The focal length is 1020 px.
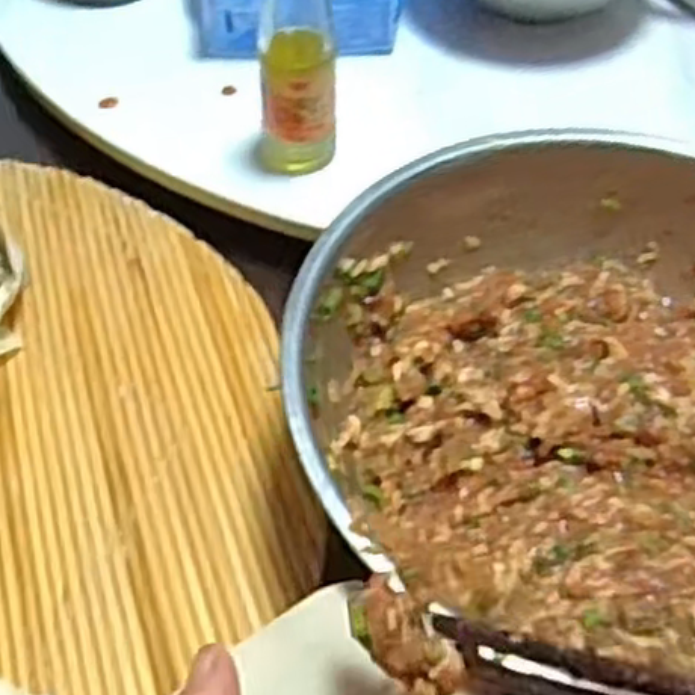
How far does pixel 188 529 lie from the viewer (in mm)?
376

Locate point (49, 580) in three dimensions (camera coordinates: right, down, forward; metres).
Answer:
(-0.106, 0.081, 0.362)

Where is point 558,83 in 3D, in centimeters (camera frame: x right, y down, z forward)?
(11.6, -14.7, 56.0)

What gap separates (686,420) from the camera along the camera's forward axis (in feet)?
1.254

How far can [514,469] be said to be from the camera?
1.273 feet

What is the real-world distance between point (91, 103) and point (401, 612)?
33.6 cm

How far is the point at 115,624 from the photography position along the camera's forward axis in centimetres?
35.5

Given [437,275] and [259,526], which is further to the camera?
[437,275]

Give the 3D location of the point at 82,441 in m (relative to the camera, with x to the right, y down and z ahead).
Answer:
(-0.104, 0.036, 0.397)

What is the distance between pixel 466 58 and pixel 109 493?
0.317 m

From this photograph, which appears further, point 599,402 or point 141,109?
point 141,109

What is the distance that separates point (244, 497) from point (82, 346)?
0.100 meters

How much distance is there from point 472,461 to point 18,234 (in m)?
0.233

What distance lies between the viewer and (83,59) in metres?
0.523

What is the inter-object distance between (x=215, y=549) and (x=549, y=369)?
14.1 centimetres

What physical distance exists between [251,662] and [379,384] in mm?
135

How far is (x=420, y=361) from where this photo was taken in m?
0.405

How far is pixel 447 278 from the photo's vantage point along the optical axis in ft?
1.417

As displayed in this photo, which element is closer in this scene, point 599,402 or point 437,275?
point 599,402

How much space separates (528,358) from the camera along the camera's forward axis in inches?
15.67

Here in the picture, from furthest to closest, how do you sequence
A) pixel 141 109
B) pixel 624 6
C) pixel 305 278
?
pixel 624 6 > pixel 141 109 > pixel 305 278

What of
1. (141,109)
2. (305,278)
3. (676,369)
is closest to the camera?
(305,278)

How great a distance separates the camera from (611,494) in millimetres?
373
